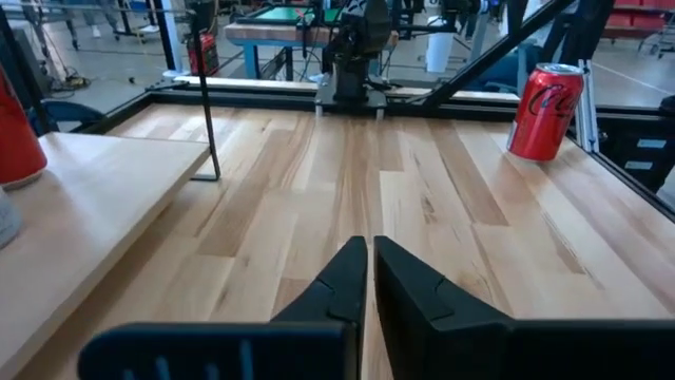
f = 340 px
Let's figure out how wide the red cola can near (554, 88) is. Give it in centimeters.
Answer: 6.6 cm.
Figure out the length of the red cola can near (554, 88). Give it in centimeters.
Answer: 12.4 cm.
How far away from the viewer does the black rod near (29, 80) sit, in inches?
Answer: 14.9 in.
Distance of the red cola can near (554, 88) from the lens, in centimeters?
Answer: 42.1 cm.
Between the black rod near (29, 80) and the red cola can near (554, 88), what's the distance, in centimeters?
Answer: 61.6 cm.
